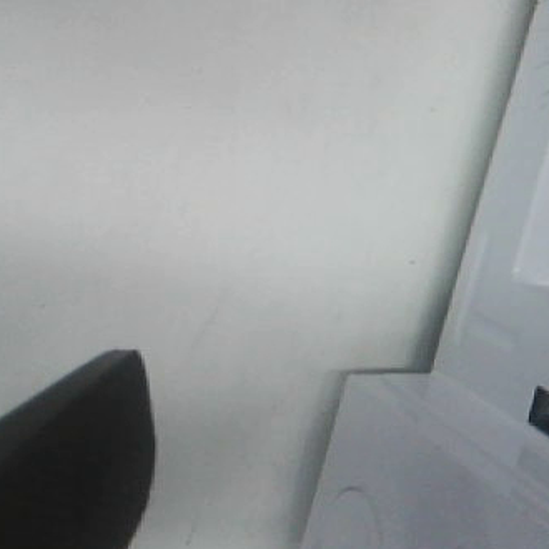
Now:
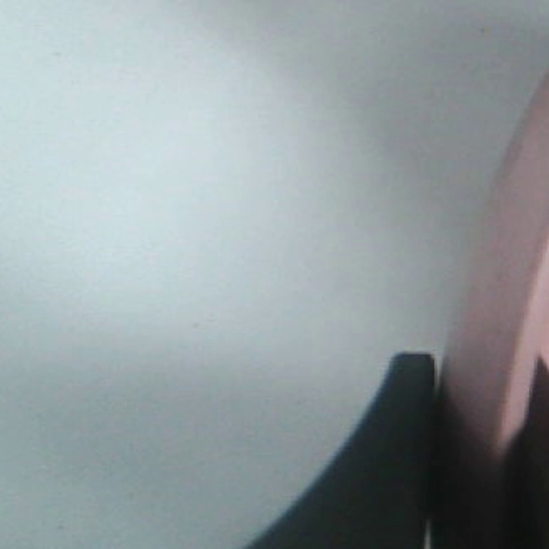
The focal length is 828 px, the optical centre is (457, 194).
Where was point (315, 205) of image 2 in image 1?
out of view
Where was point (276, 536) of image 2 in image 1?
on the gripper
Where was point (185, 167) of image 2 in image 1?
out of view
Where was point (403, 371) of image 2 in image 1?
on the gripper
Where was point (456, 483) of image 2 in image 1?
moved
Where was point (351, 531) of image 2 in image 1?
on the gripper
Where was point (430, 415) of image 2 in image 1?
on the gripper
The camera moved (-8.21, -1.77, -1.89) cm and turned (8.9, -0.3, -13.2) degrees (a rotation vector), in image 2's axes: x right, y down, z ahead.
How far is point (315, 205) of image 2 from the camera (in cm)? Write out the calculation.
In image 1: out of view, so can't triangulate
Depth: about 24.3 cm
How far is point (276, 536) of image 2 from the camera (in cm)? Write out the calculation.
In image 1: it moves with the camera, so can't triangulate
Depth: about 7.2 cm
